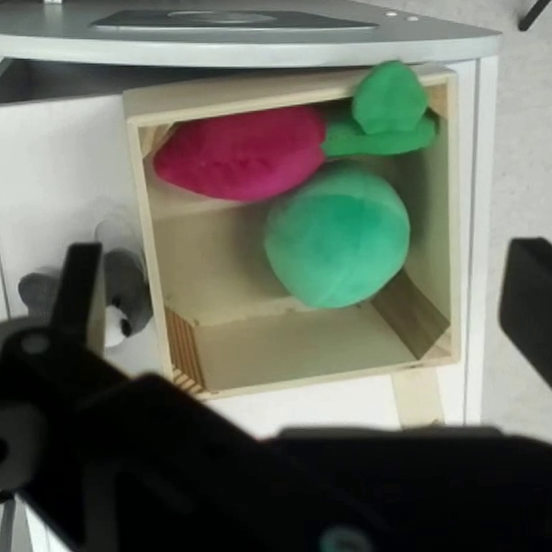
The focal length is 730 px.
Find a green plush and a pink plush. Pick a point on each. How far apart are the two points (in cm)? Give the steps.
Green plush: at (338, 227), depth: about 30.9 cm
Pink plush: at (239, 157), depth: about 30.4 cm
Gap across the image: about 5.1 cm
Depth gap = 30.9 - 30.4 = 0.5 cm
Straight-line distance = sqrt(gap across the image^2 + depth gap^2) = sqrt(5.1^2 + 0.5^2) = 5.1 cm
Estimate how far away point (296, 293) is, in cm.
33.5
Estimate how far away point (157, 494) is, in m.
0.08
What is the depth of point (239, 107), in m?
0.29
